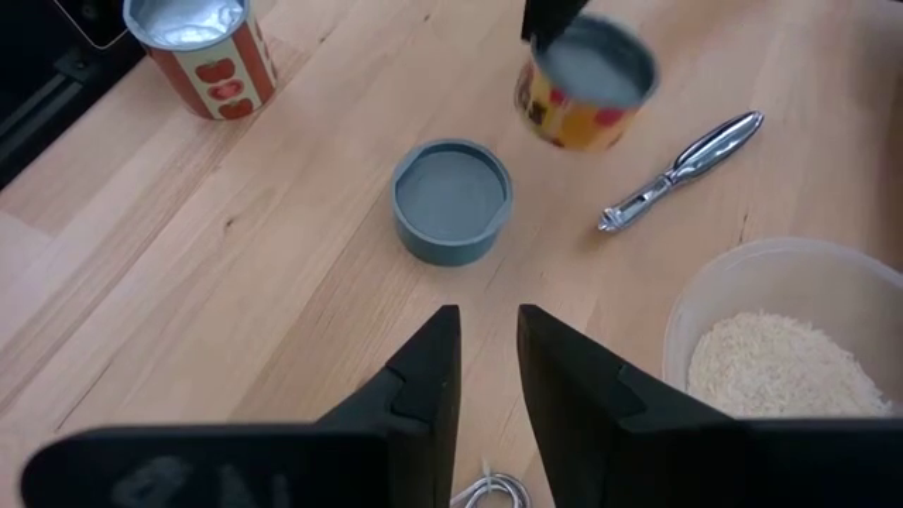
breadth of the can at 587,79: 5.8 cm
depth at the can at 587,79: 21.8 cm
